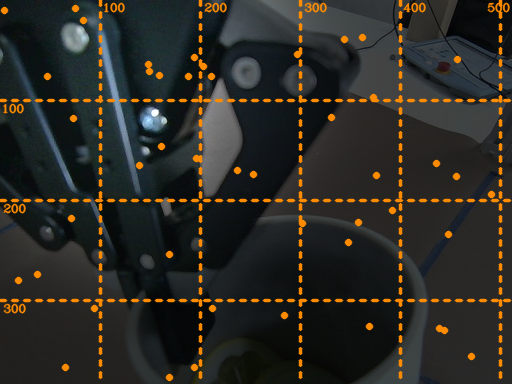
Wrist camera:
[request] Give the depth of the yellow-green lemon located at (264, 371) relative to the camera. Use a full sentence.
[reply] In this image, the depth of the yellow-green lemon located at (264, 371) is roughly 6.0 in.
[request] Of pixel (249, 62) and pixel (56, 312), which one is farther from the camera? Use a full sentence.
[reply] Comparing pixel (249, 62) and pixel (56, 312), the more distant object is pixel (56, 312).
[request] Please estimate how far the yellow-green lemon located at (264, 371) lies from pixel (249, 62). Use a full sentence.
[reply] A string stretched from the yellow-green lemon located at (264, 371) to pixel (249, 62) would measure 4.9 in.
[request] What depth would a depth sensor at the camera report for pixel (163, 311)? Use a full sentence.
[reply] The image puts pixel (163, 311) at a depth of 4.6 in.
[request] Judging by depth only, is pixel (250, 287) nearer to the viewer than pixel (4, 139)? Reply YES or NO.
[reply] NO
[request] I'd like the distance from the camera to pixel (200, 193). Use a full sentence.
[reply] Relative to the camera, pixel (200, 193) sits at a depth of 5.3 in.
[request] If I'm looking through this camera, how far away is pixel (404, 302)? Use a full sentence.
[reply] As far as I can tell, pixel (404, 302) is 4.7 in from the camera.
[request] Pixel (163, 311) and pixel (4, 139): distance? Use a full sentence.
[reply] distance from pixel (163, 311) to pixel (4, 139) is roughly 2.9 in
